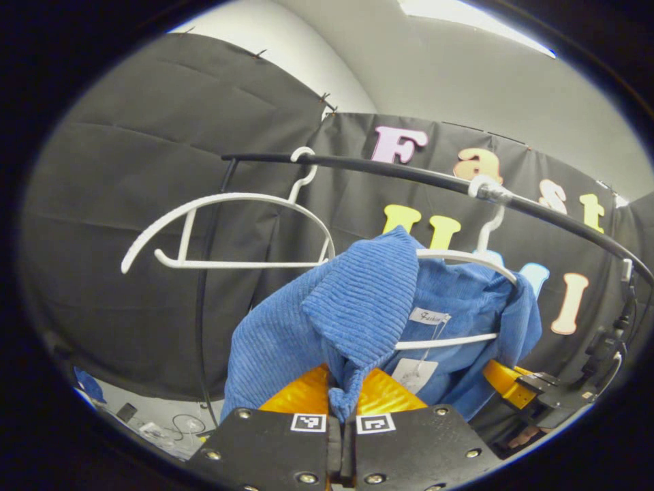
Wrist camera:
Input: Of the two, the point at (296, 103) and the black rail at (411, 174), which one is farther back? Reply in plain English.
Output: The point at (296, 103) is farther.
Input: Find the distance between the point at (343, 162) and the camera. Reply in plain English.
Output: Roughly 0.265 meters from the viewpoint.
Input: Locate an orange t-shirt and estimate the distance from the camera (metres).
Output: I can't see the orange t-shirt here.
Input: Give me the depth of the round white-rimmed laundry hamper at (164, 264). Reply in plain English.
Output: I don't see the round white-rimmed laundry hamper anywhere in the frame.
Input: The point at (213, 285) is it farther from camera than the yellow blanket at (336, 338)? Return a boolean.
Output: There isn't a yellow blanket in this view.
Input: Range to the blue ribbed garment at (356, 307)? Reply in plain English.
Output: 0.109 meters or so.
